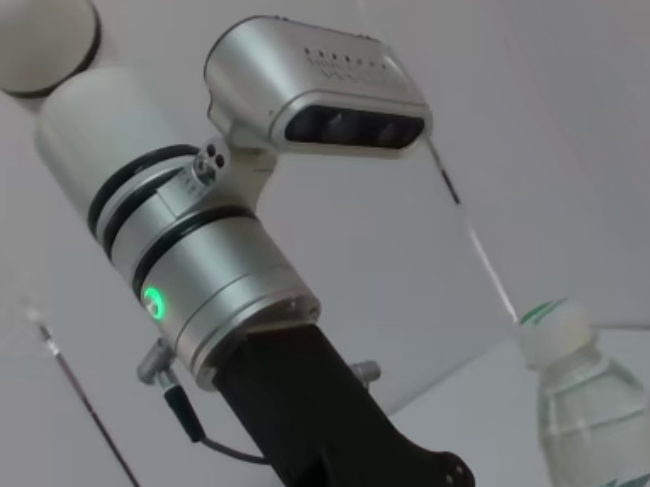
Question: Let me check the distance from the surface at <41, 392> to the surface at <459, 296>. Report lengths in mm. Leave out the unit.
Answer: 409

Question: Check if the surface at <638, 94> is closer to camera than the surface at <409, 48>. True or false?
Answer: True.

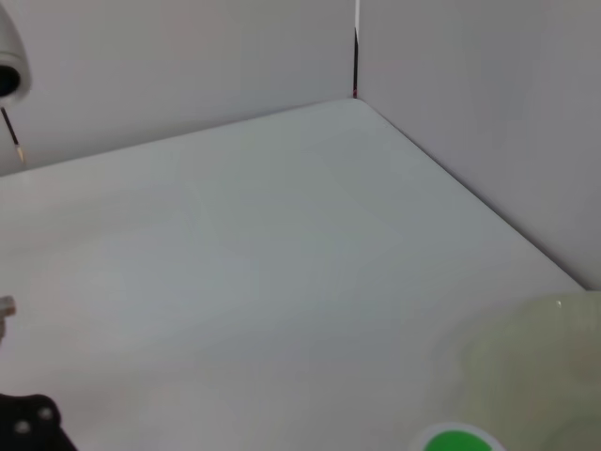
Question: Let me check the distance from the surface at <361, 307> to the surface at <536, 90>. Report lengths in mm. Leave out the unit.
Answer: 223

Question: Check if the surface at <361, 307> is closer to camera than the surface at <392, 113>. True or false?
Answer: True.

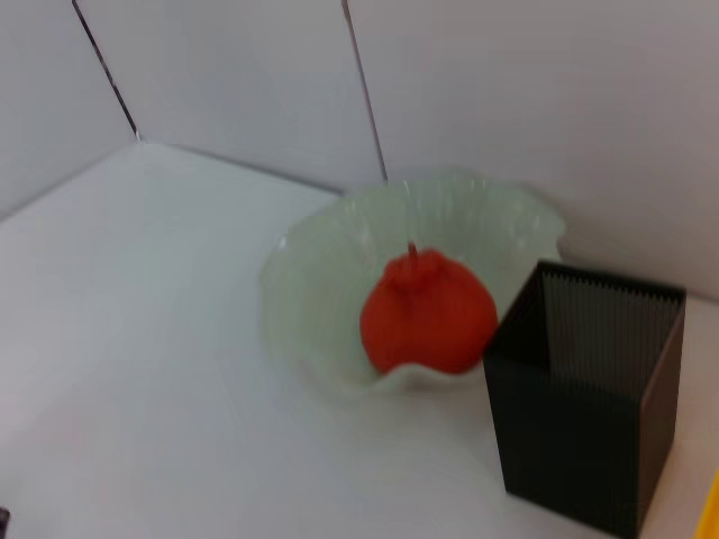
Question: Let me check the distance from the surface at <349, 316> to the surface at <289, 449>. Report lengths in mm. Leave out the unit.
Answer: 114

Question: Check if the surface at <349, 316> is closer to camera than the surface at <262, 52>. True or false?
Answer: True.

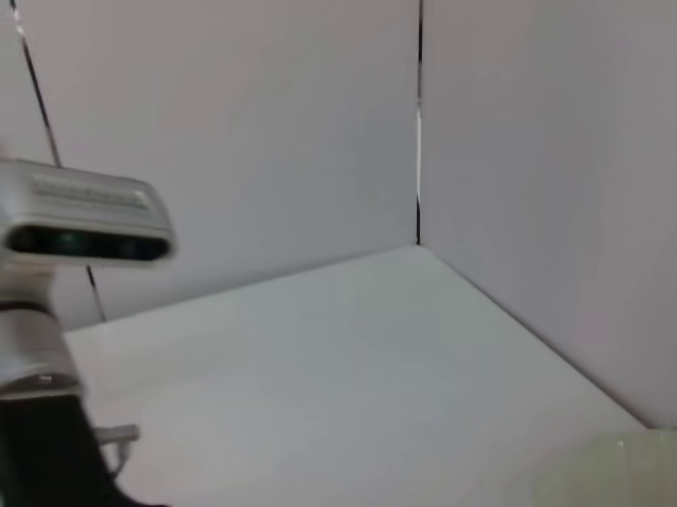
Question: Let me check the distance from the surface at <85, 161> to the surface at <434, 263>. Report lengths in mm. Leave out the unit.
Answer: 420

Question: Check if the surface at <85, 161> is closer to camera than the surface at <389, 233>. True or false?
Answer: True.

